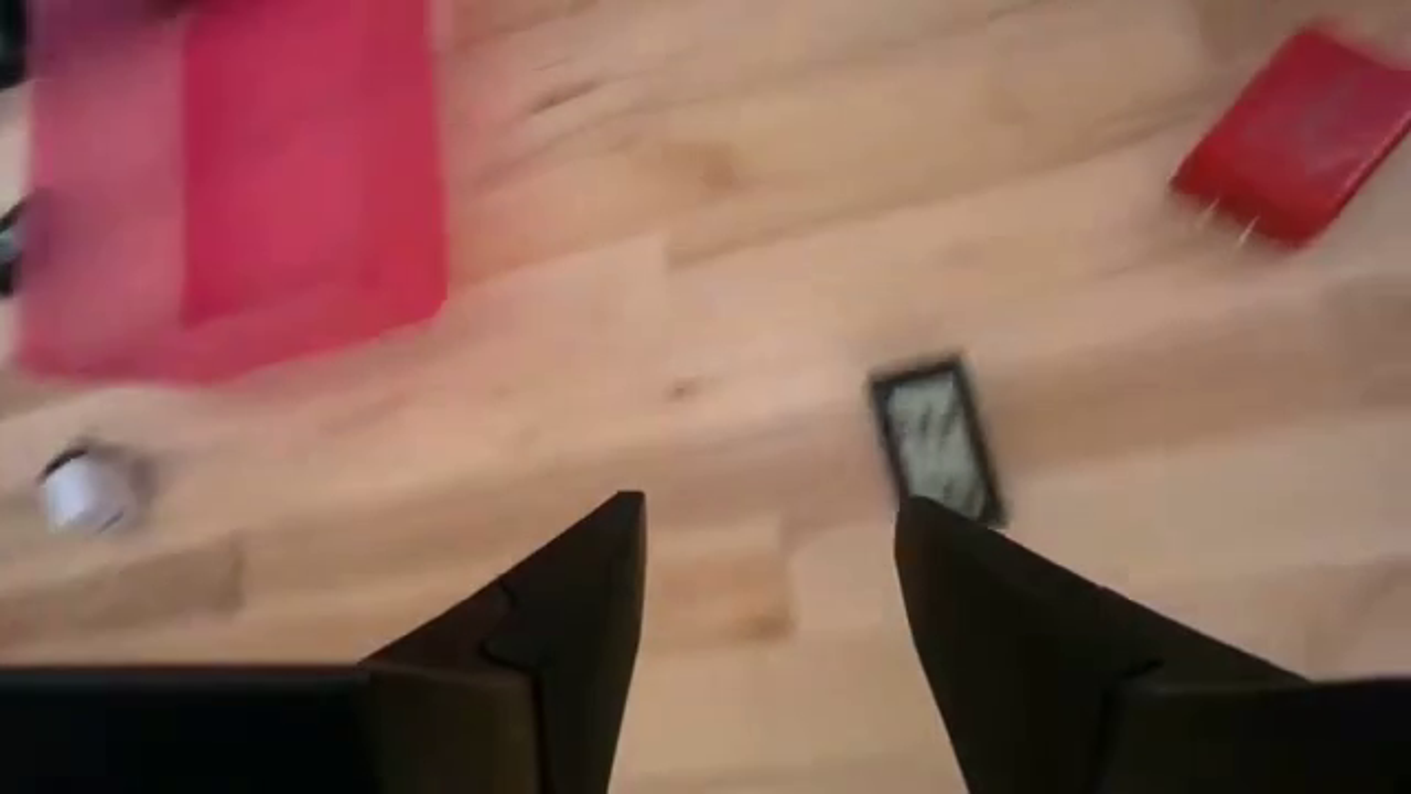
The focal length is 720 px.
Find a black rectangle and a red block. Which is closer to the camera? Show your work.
Black rectangle: at (938, 437), depth ≈ 25.3 cm
Red block: at (1301, 162), depth ≈ 23.0 cm
Depths: 23.0 < 25.3
Answer: red block
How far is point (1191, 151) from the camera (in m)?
0.260
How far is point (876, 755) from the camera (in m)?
0.252
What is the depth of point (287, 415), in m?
0.351
